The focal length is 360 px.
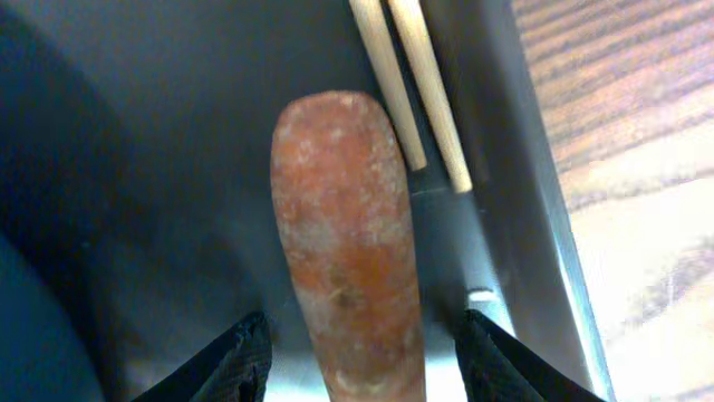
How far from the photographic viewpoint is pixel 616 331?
0.102 metres

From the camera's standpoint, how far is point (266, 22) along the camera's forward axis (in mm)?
82

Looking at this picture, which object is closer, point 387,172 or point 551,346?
point 387,172

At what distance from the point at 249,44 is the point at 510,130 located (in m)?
0.062

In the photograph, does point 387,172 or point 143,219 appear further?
point 143,219

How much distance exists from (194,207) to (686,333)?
0.140m

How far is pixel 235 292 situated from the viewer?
0.308ft

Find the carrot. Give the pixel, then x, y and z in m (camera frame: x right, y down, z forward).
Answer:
[347,246], at (-0.002, 0.008, 0.064)

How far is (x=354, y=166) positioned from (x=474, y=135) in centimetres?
3.6

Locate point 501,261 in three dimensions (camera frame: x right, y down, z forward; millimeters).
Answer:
(36, 15, 92)

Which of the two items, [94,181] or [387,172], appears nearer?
[387,172]

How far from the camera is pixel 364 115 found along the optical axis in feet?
0.210

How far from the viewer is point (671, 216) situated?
0.096m

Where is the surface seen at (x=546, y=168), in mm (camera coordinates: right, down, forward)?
(40, -7, 78)

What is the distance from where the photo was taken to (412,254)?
0.074 m

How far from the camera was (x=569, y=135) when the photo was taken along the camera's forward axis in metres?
0.091

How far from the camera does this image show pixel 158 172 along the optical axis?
8.8 centimetres

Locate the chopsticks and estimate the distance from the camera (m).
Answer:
(428, 88), 0.082 m

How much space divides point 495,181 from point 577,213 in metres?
0.028
